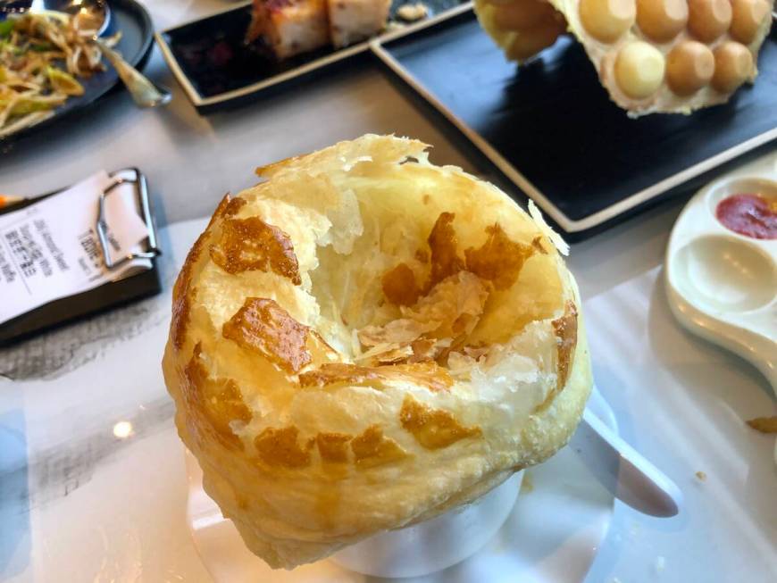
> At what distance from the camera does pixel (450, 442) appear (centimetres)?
Looks like 25.5 centimetres.
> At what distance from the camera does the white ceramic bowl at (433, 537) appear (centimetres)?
Looks like 28.5 centimetres.
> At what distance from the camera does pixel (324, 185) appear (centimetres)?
Looks like 29.9 centimetres.
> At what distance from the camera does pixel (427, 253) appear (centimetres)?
Looks like 32.3 centimetres.
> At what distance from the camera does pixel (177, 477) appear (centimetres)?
Looks like 35.6 centimetres.
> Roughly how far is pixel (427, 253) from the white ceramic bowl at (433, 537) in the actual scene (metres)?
roughly 0.094 metres
